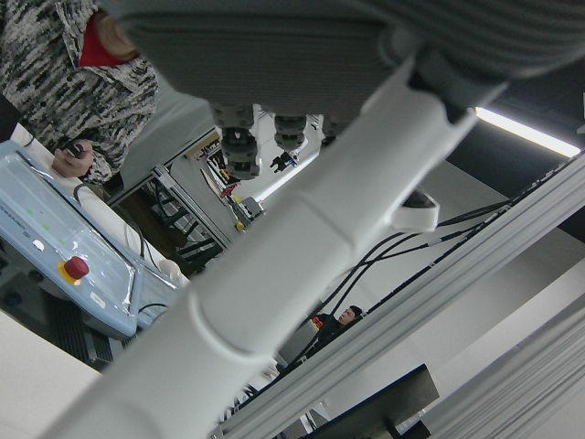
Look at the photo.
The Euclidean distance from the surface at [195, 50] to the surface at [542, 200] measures 61.6 centimetres.
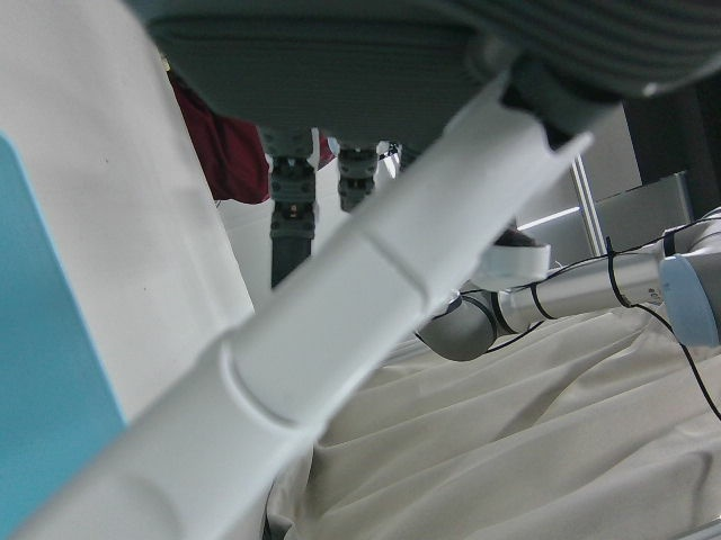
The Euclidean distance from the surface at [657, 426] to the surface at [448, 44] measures 95.3 centimetres.
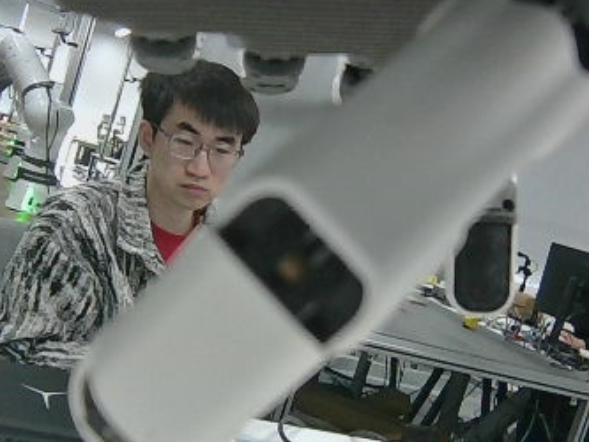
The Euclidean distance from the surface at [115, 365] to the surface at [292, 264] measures 2.0 centimetres.
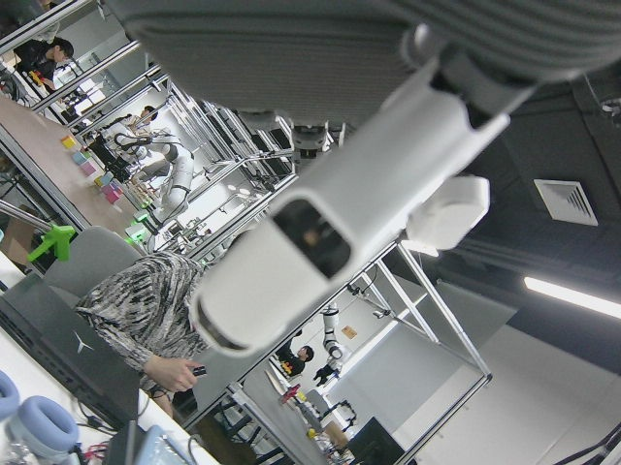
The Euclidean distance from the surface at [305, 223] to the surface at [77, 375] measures 94.3 centimetres.
